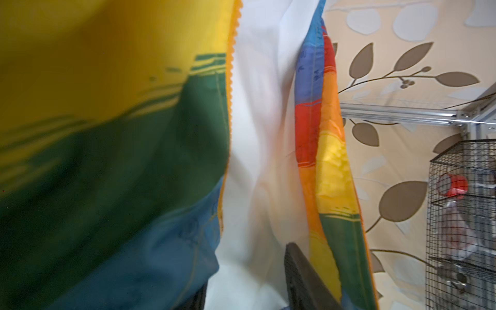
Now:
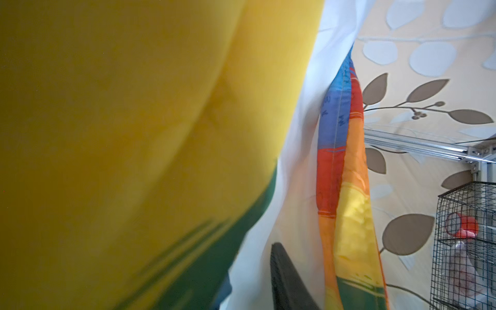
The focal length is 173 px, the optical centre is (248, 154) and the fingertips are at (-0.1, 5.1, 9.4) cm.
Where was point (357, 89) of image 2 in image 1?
[329, 45]
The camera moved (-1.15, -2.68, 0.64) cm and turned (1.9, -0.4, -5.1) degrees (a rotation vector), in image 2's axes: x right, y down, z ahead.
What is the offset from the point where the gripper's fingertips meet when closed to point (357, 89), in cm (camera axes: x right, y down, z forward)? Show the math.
Same point in image 1: (329, 45)
Lens distortion: small, but non-square pixels can throw off triangulation
Estimated depth ≈ 14.8 cm
Right of the camera ≈ 9.4 cm
Down from the camera ≈ -5.2 cm
Offset = (right, down, depth) − fingertips = (9.4, -5.2, 14.8) − (-0.1, 5.1, 9.4) = (9.5, -10.3, 5.4) cm
Would closing now pinch that exact spot? no
